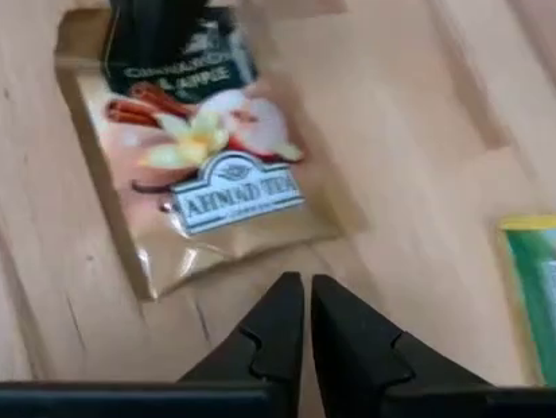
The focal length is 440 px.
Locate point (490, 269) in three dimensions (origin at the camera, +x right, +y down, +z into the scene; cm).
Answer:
(6.8, 1.9, 13.9)

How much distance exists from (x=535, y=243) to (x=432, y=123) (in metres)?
0.054

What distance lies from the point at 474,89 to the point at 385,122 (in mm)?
48

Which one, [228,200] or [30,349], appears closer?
[30,349]

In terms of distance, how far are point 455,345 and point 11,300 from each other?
0.114 meters

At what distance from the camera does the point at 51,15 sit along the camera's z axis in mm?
113

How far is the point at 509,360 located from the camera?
0.130 meters

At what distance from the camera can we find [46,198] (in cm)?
9.8

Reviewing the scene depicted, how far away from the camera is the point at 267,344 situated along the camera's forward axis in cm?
6.8

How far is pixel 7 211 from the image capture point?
94mm

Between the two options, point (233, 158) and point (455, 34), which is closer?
point (233, 158)

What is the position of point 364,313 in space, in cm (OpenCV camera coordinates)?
(1.6, 2.0, 8.1)

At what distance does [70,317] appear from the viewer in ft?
0.300

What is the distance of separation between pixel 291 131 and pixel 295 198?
0.071 feet

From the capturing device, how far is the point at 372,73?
5.84 inches

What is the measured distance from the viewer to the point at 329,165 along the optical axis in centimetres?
12.8

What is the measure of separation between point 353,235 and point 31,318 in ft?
0.267

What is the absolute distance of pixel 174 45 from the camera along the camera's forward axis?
11.3 cm

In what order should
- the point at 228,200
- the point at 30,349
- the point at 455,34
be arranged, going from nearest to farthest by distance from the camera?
the point at 30,349
the point at 228,200
the point at 455,34

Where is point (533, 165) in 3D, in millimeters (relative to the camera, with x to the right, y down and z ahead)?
(96, -16, 164)

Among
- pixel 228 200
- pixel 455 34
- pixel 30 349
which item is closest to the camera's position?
pixel 30 349

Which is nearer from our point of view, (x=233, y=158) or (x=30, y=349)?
(x=30, y=349)

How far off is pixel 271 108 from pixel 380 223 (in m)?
0.046
